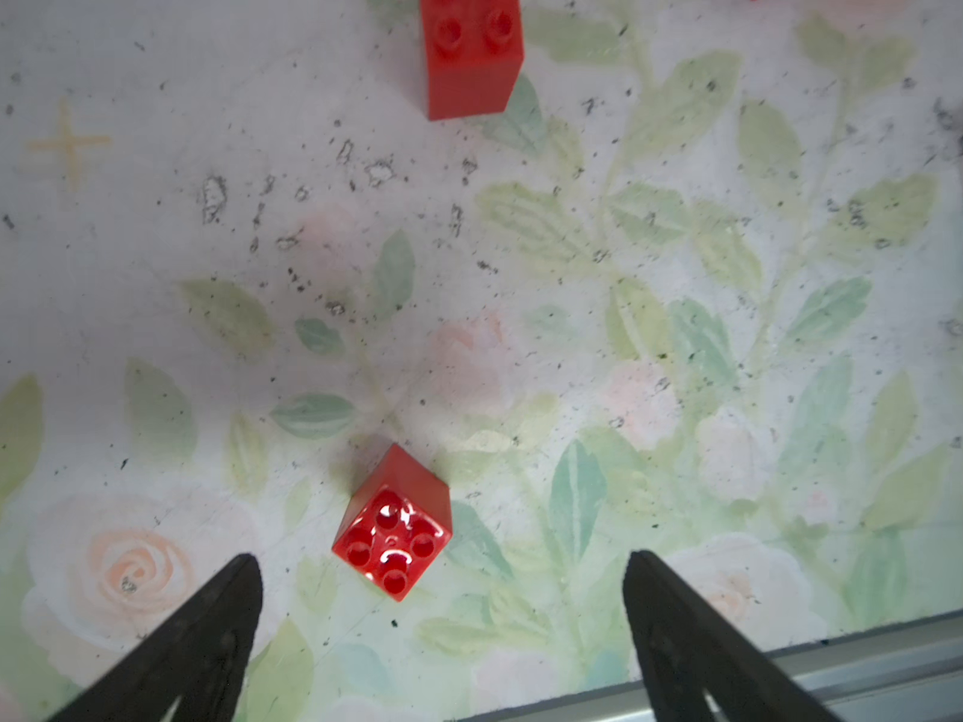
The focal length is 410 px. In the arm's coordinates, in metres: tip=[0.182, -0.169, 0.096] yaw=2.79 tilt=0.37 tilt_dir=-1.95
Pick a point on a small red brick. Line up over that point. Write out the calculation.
Small red brick: pixel (393, 537)
Where the gripper would land: (447, 448)
Gap right in the image ≈ -0.020 m
Gap up in the image ≈ -0.019 m
Image right, in the arm's axes = (cos(yaw), sin(yaw)) = (cos(2.79), sin(2.79)) = (-0.939, 0.344)
Image up, in the arm's axes = (-sin(yaw), cos(yaw)) = (-0.344, -0.939)
Move = gap right × image right + gap up × image up = -0.020 × (-0.939, 0.344) + (-0.019) × (-0.344, -0.939) = (0.025, 0.011) m
New position = tip + move = (0.182, -0.169) + (0.025, 0.011) = (0.207, -0.158) m
Length of the move = √(0.025² + 0.011²) = 0.027 m
Already lined up (within 0.02 m)? 0.027 ≥ 0.02, so no
